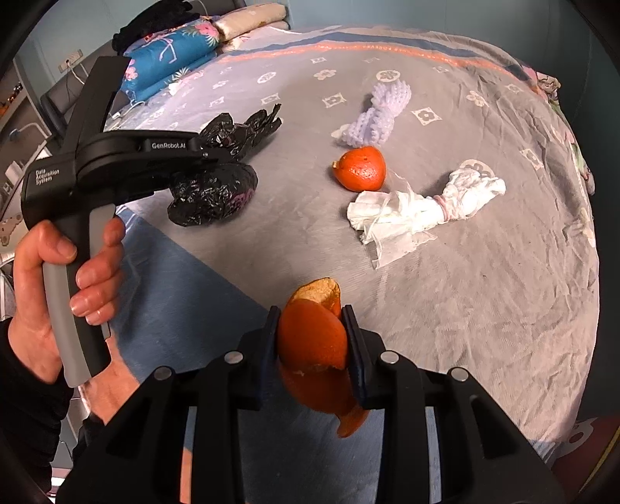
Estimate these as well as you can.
The estimated depth of the blue patterned blanket at (186, 294) from the camera is nineteen centimetres.
The direct distance between the blue patterned blanket at (186, 294) and the spot at pixel (166, 152) works out to twelve centimetres.
By my estimate, the spot at pixel (230, 299) is eighteen centimetres from the camera.
The camera's distance to the spot at pixel (166, 152) comes out to twelve centimetres.
The spot at pixel (258, 114) lies at roughly twenty-three centimetres from the camera.
